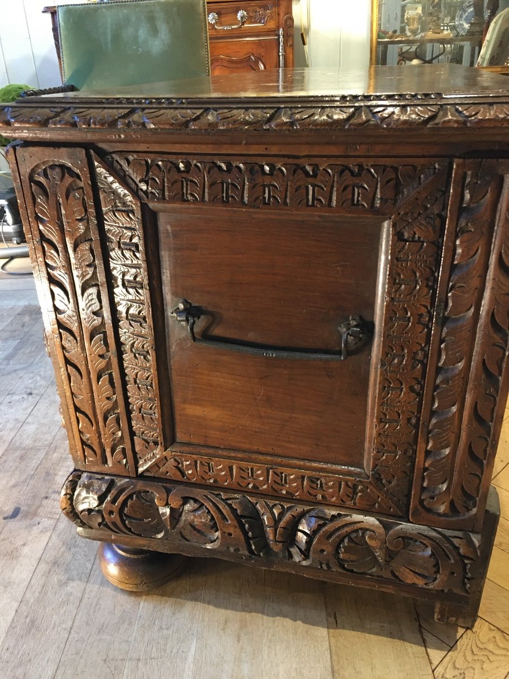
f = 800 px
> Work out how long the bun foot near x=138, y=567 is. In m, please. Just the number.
0.118
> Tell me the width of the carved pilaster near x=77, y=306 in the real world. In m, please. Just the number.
0.077
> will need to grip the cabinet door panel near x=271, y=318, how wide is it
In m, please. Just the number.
0.298
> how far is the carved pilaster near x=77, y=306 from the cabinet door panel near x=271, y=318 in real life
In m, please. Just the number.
0.252
